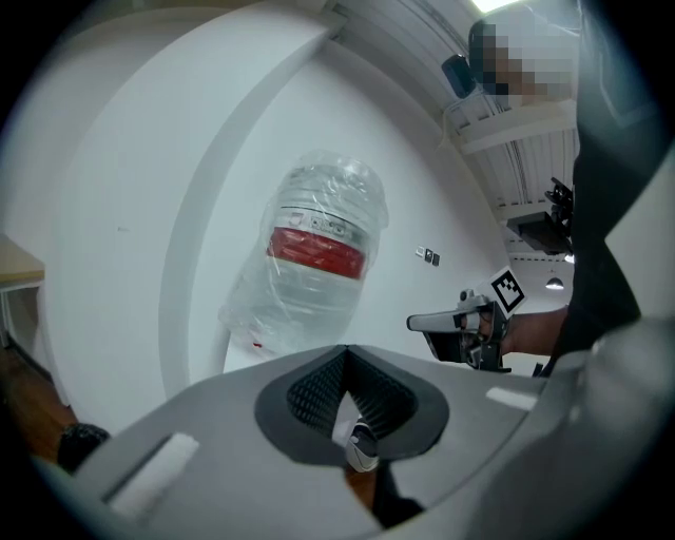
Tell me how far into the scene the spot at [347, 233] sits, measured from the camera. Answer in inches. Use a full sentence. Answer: From where the picture was taken, the spot at [347, 233] is about 12.4 in away.
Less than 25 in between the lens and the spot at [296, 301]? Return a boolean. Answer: True
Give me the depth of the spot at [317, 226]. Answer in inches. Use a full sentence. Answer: The camera is separated from the spot at [317, 226] by 11.5 in.
